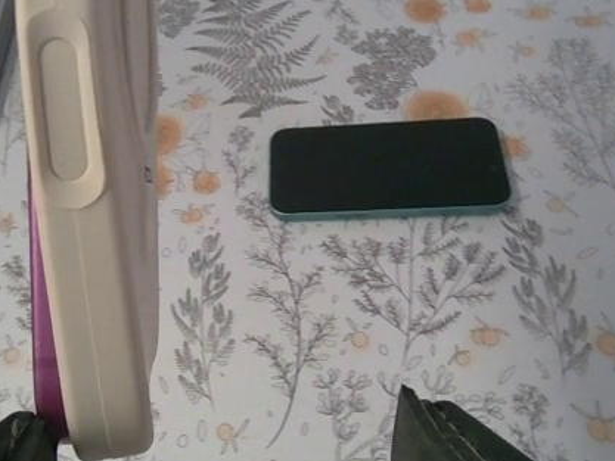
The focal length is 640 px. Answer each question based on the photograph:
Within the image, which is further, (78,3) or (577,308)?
(577,308)

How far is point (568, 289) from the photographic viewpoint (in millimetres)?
376

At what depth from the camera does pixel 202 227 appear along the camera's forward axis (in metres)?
0.40

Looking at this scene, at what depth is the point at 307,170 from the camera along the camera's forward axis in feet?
1.36

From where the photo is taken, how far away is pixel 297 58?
47.5 cm

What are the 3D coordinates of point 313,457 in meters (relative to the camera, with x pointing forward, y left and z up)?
(0.329, -0.002, -0.116)

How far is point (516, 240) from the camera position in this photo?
0.39m

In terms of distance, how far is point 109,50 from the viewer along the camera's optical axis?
0.278 feet

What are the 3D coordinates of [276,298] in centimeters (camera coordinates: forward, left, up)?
(37.5, 1.9, -4.0)

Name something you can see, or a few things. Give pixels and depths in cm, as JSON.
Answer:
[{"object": "teal-edged phone", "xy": [388, 168], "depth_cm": 41.2}]

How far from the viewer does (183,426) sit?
336 mm

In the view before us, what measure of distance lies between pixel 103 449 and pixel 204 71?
41.6 cm

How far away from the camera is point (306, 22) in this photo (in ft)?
1.62

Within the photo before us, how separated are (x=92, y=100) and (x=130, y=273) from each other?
2.4 centimetres

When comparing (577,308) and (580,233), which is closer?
(577,308)

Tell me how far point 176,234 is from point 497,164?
20.5 cm

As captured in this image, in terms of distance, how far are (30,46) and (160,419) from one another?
0.29 meters

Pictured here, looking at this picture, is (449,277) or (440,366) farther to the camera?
(449,277)
